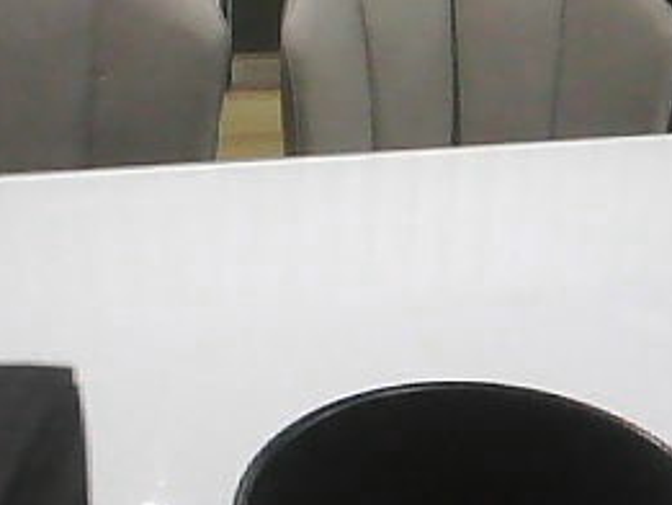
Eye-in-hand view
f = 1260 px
Relative to the camera, is the spot at pixel [276, 269] nearer than the spot at pixel [598, 171]?
Answer: yes
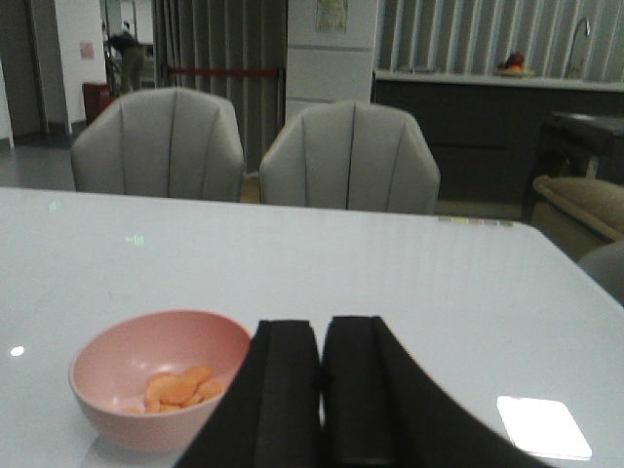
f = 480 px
Relative to the camera, is the spot at pixel [402, 426] nearer than the spot at pixel [128, 292]?
Answer: yes
